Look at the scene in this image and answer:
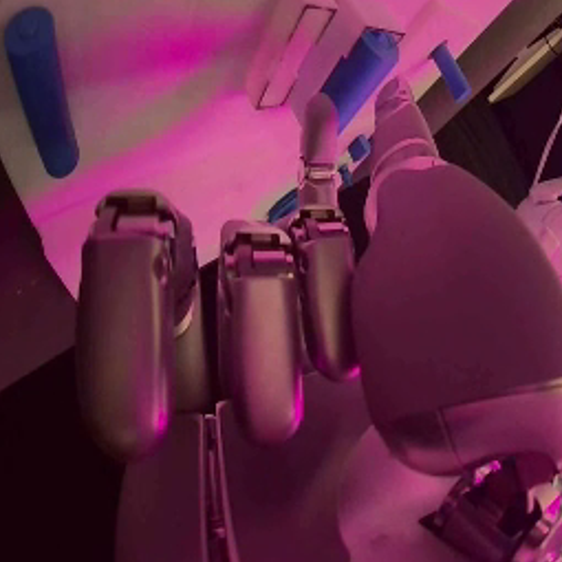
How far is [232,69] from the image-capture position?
12.1 cm

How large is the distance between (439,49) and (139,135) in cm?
22.2

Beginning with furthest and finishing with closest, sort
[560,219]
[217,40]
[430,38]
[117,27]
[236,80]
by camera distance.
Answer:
[560,219]
[430,38]
[236,80]
[217,40]
[117,27]

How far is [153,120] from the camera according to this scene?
12.2cm

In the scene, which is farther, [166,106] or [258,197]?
[258,197]

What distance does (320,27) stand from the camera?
10.3cm

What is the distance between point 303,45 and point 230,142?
0.08 m

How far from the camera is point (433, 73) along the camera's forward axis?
0.801 feet

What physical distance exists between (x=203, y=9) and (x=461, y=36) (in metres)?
0.25

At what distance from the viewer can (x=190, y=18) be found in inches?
3.39

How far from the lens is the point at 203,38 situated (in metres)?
0.10

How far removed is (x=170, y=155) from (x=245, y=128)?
4.8 cm

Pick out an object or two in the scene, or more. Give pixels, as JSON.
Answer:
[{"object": "blue cylinder", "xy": [38, 89]}]

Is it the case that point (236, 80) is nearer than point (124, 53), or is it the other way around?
point (124, 53)

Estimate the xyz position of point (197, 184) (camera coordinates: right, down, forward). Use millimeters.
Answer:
(-59, -50, 200)

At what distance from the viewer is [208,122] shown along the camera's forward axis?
146 millimetres

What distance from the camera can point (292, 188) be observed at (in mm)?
331

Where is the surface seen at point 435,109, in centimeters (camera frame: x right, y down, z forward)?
(25.8, -23.1, 41.7)
